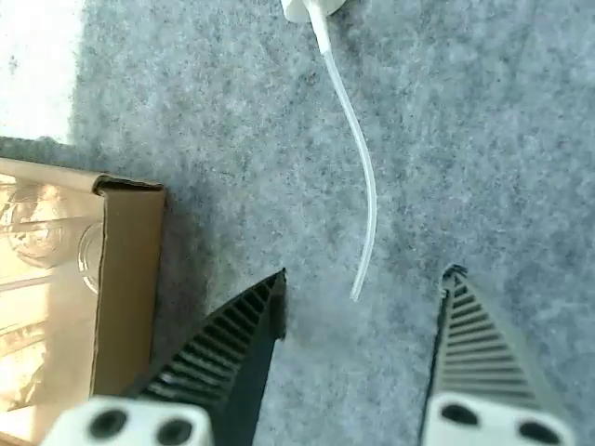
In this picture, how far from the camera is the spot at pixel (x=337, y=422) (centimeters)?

Approximately 16.6 cm.

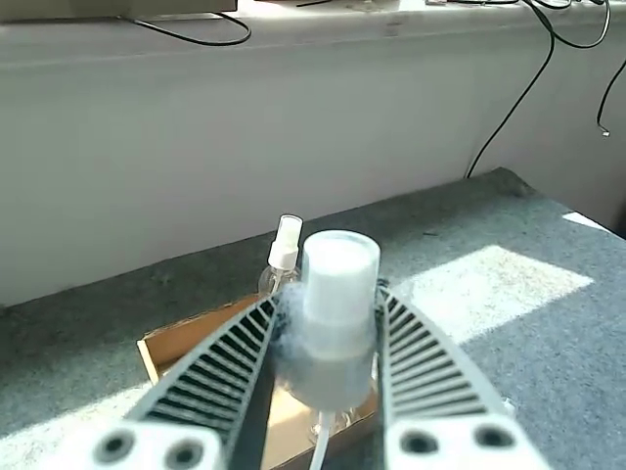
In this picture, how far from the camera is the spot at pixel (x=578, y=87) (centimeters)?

Approximately 75.4 cm.

